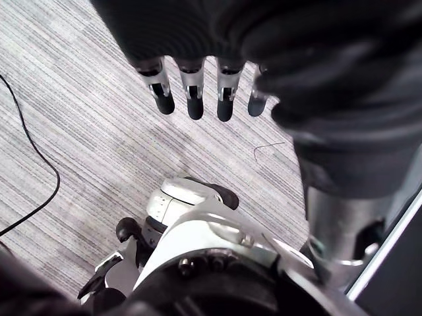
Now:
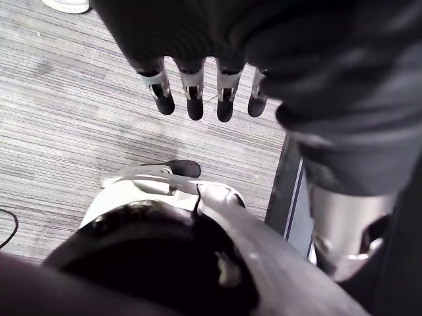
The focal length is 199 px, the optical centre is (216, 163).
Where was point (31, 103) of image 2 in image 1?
[122, 87]
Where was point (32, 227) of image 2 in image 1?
[71, 192]
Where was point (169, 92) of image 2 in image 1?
on the gripper
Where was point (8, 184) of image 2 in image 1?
[71, 147]
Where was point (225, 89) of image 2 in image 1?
on the gripper
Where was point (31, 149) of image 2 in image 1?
[104, 125]
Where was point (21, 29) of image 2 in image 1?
hidden
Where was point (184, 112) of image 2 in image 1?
[246, 146]
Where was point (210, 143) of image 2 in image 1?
[256, 183]
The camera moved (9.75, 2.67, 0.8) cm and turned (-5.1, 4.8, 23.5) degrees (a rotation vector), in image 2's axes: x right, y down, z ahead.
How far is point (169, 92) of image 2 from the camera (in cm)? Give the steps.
In image 1: it moves with the camera, so can't triangulate
Depth ≈ 15.5 cm
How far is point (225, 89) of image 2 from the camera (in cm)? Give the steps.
In image 1: it moves with the camera, so can't triangulate
Depth ≈ 15.2 cm
